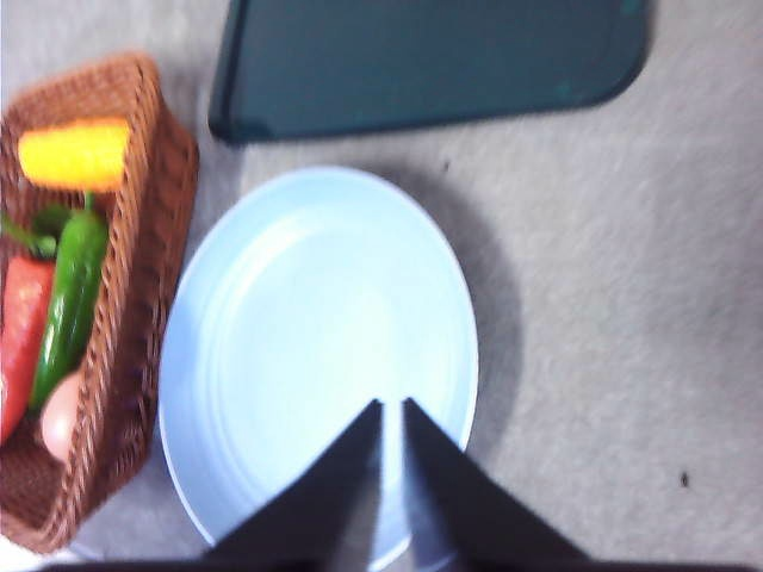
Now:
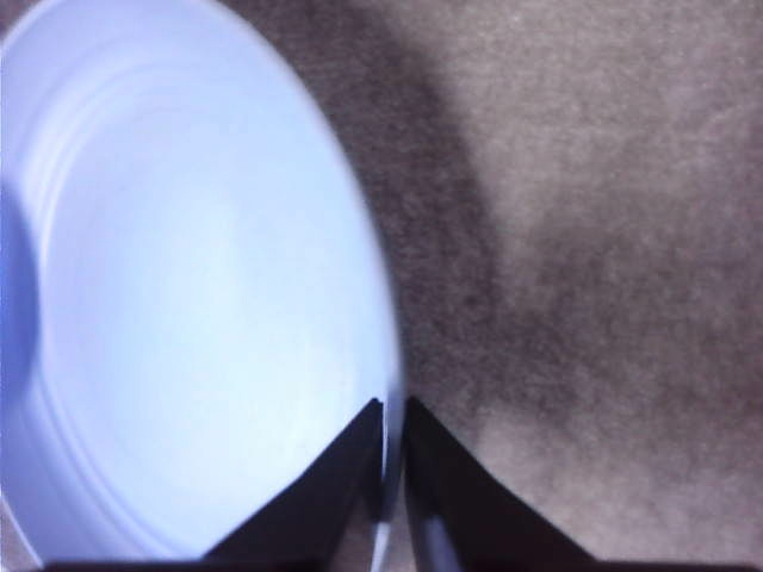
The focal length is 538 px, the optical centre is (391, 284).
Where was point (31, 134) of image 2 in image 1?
[231, 249]
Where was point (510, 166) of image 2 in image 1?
[500, 252]
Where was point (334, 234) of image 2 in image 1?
[408, 292]
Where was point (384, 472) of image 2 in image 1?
on the gripper
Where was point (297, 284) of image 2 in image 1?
[386, 321]
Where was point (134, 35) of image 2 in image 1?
[302, 197]
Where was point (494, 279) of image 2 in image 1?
[494, 309]
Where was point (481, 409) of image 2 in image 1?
[490, 382]
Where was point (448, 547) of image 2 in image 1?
on the gripper
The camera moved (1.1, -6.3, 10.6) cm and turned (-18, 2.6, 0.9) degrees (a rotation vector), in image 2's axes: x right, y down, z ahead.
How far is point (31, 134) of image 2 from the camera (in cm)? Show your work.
In image 1: (231, 249)
Lens distortion: small
With the camera's turn undone = (231, 249) rotated by (18, -2.6, -0.9) degrees = (189, 71)
Parallax in x = 189 - 31 = 158 px
Pixels from centre = 189 - 391 = -202 px
Depth = (focal length * move right - pixels from centre * move ahead) / parallax = (538 * 1.1 - (-202) * 10.6) / 158 = (591.8 - (-2141.2)) / 158 = 2733 / 158 = 17.3 cm
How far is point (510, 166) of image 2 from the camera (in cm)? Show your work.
In image 1: (500, 252)
Lens distortion: small
With the camera's turn undone = (500, 252) rotated by (18, -2.6, -0.9) degrees = (480, 72)
Parallax in y = 72 - 166 = -94 px
Pixels from centre = 72 - 284 = -212 px
Depth = (focal length * move down - pixels from centre * move ahead) / parallax = (538 * (-6.3) - (-212) * 10.6) / (-94) = (-3389.4 - (-2247.2)) / (-94) = -1142.2 / (-94) = 12.2 cm
